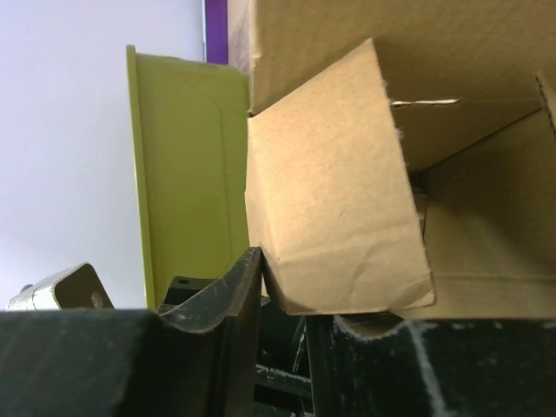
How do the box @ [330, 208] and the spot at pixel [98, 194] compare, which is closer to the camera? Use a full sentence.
Of the spot at pixel [98, 194] and the box @ [330, 208], the one nearer the lens is the box @ [330, 208].
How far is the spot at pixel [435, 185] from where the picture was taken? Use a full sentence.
Relative to the camera, the spot at pixel [435, 185] sits at a depth of 19 cm.
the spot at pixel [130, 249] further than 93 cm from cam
no
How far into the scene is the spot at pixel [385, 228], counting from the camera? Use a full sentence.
The distance between the lens and the spot at pixel [385, 228] is 9 cm.
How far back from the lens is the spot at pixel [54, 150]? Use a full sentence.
Relative to the camera, the spot at pixel [54, 150] sits at a depth of 59 cm.
